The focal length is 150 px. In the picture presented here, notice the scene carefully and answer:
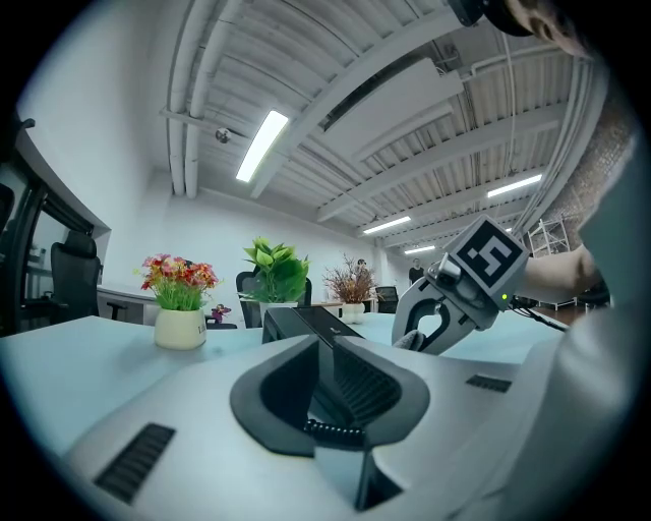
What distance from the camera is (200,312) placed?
287 mm

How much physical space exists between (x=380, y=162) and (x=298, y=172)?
5.537ft

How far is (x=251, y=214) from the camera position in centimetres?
316.7

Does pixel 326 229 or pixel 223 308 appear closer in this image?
pixel 223 308

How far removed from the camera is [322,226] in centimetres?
442.9

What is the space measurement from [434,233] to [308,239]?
4.369m

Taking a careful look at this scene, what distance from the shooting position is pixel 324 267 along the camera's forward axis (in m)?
4.219

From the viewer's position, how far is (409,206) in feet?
13.388

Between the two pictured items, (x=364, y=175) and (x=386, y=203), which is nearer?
(x=364, y=175)

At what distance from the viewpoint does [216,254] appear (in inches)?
103.25

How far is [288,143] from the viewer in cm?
196.7

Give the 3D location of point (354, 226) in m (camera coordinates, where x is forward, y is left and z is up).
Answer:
(5.331, -1.016, 1.173)

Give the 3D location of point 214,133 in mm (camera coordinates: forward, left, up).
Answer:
(1722, 1801, 2028)

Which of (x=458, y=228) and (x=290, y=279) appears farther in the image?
(x=458, y=228)

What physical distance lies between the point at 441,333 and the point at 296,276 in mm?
387

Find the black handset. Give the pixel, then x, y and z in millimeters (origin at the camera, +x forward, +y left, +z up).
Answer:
(328, 324), at (249, -4, -110)

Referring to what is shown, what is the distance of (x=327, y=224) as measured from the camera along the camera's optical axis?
14.885 ft

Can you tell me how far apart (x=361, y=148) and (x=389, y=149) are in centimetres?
61.5
